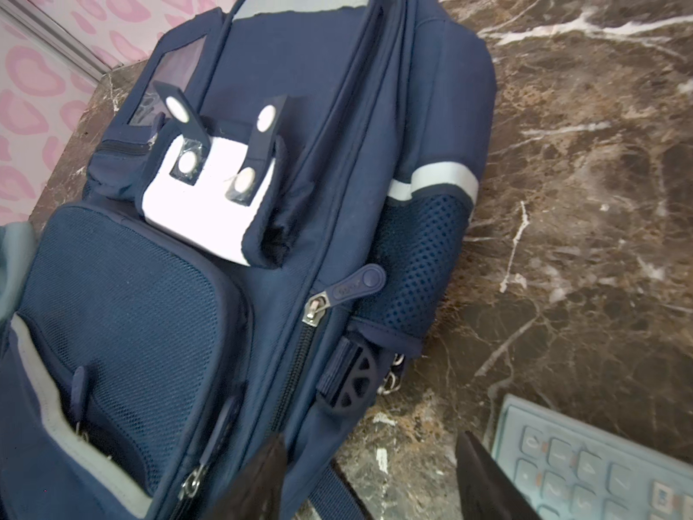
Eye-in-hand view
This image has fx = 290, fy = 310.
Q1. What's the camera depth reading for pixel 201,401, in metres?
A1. 0.143

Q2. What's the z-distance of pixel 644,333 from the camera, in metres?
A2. 0.130

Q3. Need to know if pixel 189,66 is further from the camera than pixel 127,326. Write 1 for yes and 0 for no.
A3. 1

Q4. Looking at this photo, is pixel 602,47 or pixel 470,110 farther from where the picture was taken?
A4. pixel 602,47

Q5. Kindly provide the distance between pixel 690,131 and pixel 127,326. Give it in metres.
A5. 0.335

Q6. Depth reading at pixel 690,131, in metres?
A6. 0.145

